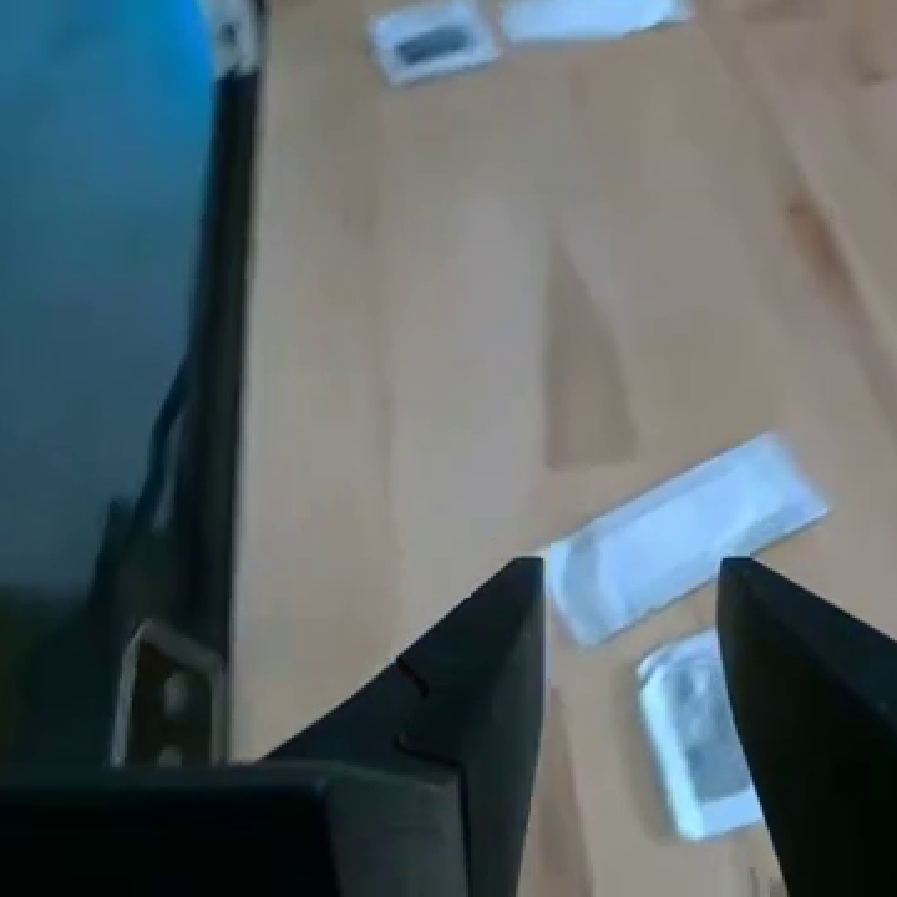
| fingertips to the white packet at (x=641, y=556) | 14 cm. |
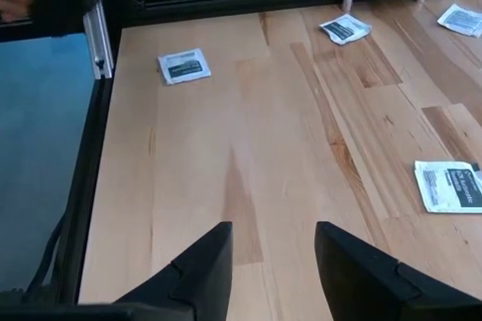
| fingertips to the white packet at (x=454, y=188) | 22 cm. |
